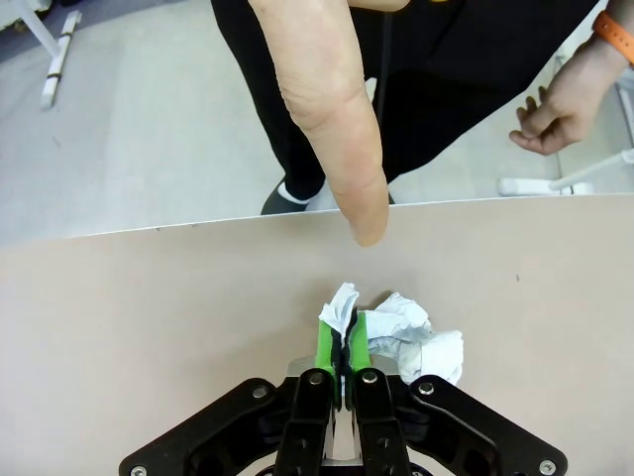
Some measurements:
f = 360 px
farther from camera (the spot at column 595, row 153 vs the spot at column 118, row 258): the spot at column 595, row 153
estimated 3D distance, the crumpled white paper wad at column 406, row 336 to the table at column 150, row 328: 0.13 m
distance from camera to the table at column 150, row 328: 0.16 m
